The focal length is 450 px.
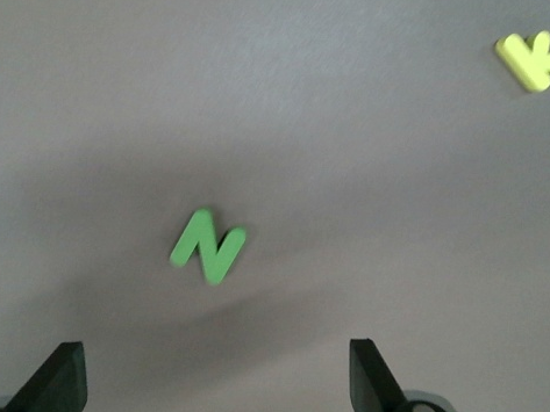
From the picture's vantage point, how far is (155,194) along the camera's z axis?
22.5cm

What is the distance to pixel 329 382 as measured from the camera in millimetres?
255

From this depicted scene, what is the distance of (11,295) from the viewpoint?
0.23m

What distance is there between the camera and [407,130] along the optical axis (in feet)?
0.76

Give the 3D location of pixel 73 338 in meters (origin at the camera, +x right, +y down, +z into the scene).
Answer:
(-0.106, 0.070, 0.234)

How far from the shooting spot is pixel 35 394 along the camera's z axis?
0.11 m

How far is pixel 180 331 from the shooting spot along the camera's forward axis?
240 millimetres

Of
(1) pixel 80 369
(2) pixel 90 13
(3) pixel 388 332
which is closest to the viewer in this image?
(1) pixel 80 369

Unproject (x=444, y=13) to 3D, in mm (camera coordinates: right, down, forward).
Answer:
(84, -96, 223)

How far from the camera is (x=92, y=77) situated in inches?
8.27

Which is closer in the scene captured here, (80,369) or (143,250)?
(80,369)

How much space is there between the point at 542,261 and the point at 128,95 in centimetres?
23.7

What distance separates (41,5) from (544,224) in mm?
281

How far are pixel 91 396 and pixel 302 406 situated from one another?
0.381 ft

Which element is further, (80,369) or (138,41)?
(138,41)

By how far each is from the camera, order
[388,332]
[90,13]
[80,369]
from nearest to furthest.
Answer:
[80,369]
[90,13]
[388,332]

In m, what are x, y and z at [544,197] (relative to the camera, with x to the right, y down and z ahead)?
(0.144, -0.005, 0.249)

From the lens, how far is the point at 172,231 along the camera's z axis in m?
0.23

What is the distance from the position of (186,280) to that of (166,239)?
24mm

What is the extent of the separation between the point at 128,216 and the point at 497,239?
0.20m

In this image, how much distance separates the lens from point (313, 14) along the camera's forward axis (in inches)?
8.52

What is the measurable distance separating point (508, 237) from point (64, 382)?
226 mm

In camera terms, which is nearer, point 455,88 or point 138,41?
point 138,41
